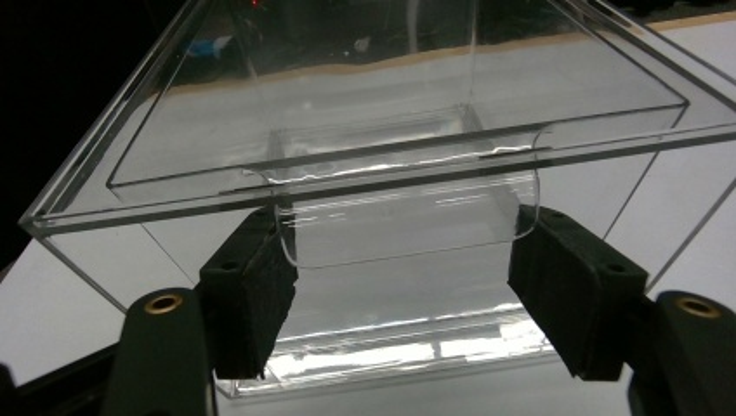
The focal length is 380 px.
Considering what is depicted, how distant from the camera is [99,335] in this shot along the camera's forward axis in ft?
0.613

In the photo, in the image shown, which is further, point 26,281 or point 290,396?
point 26,281

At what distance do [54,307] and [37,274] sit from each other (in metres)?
0.034

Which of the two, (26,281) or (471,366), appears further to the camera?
(26,281)

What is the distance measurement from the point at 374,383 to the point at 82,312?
6.26 inches

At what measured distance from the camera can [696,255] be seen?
0.182m

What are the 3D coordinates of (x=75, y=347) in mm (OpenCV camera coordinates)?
(-144, 69, 184)

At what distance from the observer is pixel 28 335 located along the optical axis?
191mm

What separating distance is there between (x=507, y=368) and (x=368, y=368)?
0.058 metres

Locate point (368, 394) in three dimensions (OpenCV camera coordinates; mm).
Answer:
(0, 77, 156)

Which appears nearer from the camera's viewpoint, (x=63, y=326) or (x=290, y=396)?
(x=290, y=396)

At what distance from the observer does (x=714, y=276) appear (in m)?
0.173

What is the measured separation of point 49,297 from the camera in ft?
0.676

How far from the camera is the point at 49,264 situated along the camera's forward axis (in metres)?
0.223

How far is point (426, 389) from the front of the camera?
0.507ft

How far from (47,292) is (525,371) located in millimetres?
250

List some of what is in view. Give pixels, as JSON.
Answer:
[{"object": "box", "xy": [374, 148]}]

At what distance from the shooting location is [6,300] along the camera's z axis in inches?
8.18
